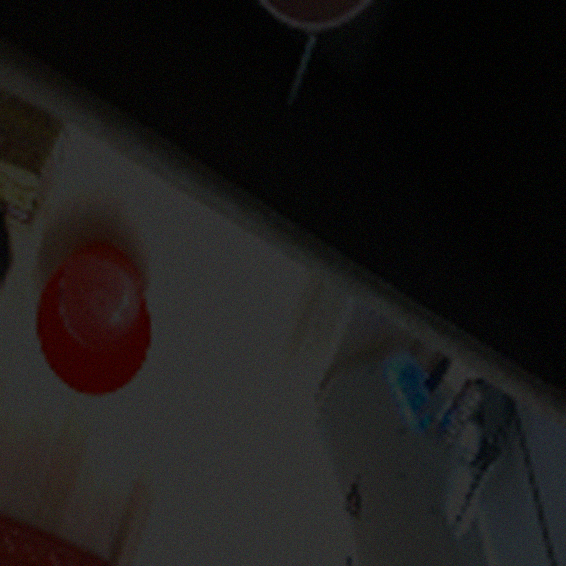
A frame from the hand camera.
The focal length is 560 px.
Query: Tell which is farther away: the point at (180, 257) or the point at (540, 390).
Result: The point at (180, 257)
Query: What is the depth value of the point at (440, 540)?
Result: 0.599 m
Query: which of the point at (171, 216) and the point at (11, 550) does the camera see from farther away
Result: The point at (11, 550)
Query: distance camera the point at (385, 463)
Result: 0.641 m
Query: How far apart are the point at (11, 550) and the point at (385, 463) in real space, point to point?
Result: 0.485 m
